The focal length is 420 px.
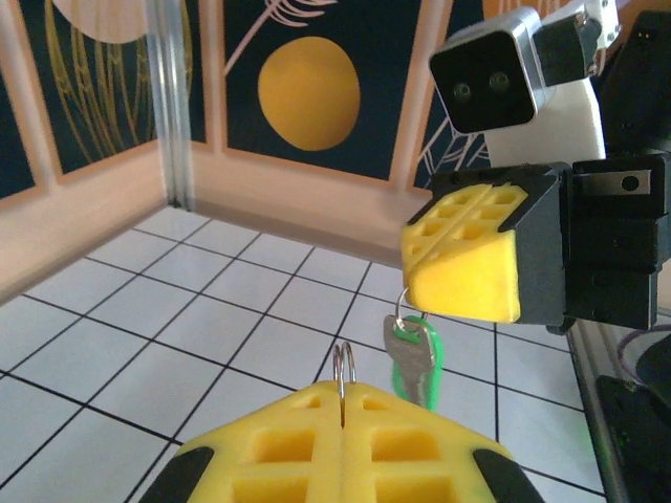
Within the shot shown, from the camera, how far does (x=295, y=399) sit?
0.266ft

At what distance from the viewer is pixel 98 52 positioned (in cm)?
59.5

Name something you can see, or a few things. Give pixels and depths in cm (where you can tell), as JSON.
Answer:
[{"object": "green-headed key", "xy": [413, 356], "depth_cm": 15.3}, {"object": "keyring", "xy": [340, 369]}]

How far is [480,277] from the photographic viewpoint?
0.469 feet

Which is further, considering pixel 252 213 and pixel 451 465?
pixel 252 213

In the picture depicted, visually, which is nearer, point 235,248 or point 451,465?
point 451,465

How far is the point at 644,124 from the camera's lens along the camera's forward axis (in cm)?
20.4

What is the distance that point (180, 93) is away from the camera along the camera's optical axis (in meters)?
0.73

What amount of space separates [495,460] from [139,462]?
397 millimetres

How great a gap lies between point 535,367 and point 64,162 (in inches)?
27.51

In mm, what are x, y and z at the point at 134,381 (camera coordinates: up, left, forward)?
(-137, 212, 439)

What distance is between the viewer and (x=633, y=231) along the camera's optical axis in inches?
6.30

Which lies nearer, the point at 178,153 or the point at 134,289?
the point at 134,289

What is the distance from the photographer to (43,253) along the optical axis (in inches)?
23.11

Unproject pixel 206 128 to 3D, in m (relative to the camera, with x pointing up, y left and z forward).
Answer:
(0.233, 0.237, 0.767)

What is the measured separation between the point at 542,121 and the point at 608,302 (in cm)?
8.4

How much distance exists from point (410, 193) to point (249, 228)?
0.952ft

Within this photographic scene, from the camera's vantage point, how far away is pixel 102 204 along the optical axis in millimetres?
671
